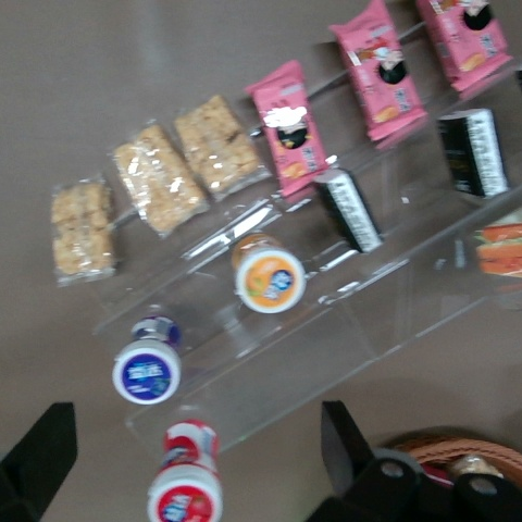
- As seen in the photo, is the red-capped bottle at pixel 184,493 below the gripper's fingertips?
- Yes.
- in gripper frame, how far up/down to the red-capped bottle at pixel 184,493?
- Down by 14.2cm.
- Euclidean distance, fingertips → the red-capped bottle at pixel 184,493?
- Approximately 20.4cm.
